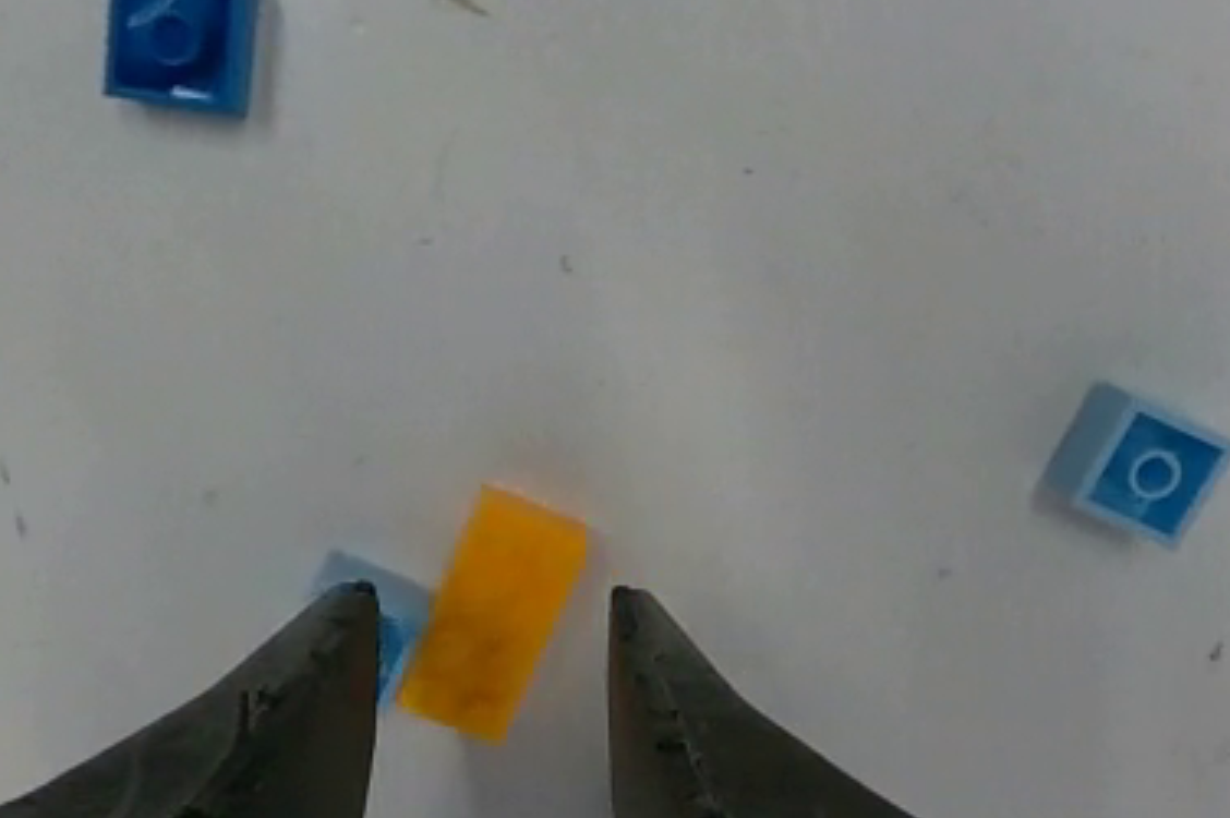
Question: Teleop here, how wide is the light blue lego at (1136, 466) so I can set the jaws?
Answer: My estimate is 0.018 m.

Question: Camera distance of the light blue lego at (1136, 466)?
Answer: Approximately 0.163 m.

